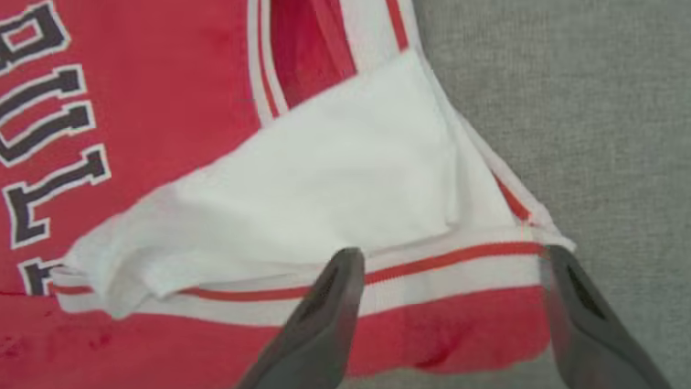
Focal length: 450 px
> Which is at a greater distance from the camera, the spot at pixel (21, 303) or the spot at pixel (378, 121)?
The spot at pixel (21, 303)
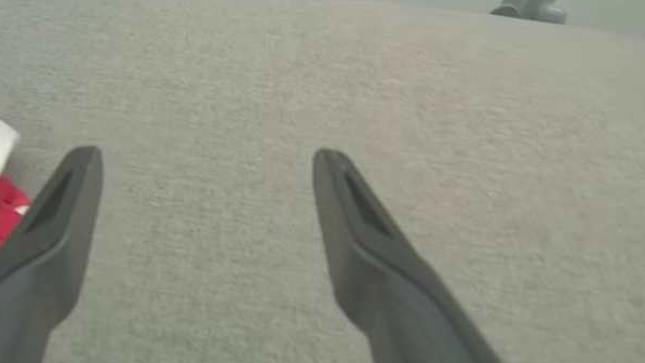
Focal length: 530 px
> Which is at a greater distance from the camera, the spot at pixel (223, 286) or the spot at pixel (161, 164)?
The spot at pixel (161, 164)
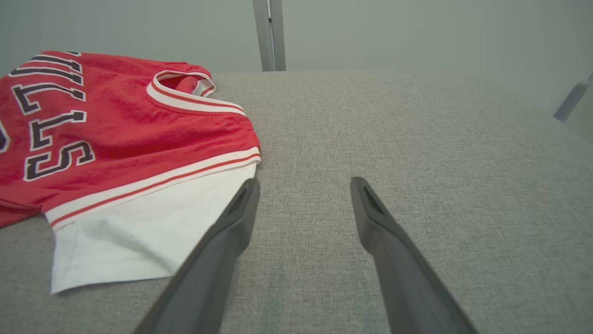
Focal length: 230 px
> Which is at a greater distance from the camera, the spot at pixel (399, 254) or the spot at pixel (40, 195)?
The spot at pixel (40, 195)
